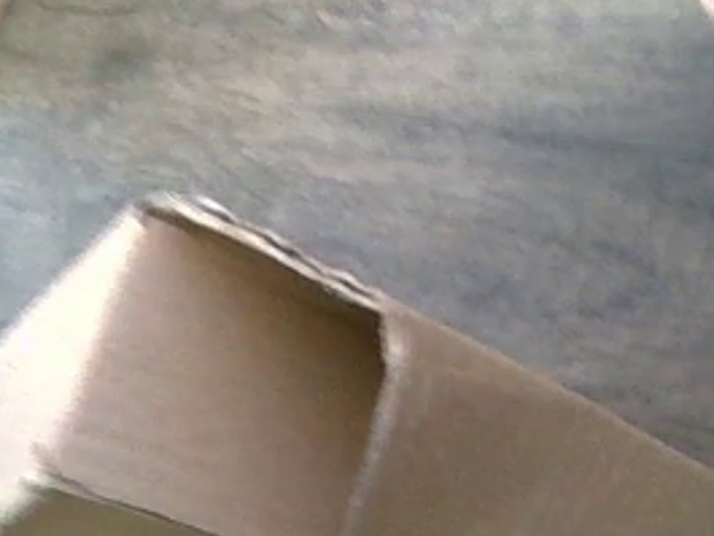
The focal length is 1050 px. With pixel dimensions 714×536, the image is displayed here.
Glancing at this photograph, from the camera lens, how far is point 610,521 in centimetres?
12.8

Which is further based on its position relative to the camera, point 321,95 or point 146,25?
point 146,25

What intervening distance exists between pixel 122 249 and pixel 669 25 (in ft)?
0.401

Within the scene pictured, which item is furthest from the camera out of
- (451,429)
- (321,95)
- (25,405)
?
(321,95)

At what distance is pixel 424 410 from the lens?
0.105m

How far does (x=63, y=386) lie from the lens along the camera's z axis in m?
0.123

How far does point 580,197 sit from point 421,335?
0.109 meters

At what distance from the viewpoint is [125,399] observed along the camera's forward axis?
12.0 cm

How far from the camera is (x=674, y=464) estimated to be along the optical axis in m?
0.133

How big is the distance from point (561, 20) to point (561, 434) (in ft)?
0.426

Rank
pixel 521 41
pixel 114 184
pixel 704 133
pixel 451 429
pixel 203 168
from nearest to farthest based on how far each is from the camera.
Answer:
pixel 451 429
pixel 704 133
pixel 521 41
pixel 203 168
pixel 114 184

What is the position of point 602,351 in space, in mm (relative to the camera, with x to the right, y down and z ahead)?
(45, 16, 192)

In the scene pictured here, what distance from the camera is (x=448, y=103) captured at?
24.4cm

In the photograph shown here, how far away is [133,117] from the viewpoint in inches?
13.80

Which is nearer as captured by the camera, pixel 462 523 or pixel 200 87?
pixel 462 523

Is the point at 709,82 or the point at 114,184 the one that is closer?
the point at 709,82

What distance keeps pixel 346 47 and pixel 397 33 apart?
1.8 centimetres

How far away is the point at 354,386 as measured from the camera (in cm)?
13.7

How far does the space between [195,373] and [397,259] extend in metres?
0.117

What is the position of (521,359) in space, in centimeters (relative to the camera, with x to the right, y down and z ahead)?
(3.2, 1.8, 20.5)

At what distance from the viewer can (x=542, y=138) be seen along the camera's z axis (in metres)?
0.219

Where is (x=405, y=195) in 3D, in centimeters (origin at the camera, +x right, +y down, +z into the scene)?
(1.1, -1.6, 24.4)

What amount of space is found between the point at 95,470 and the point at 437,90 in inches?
6.13
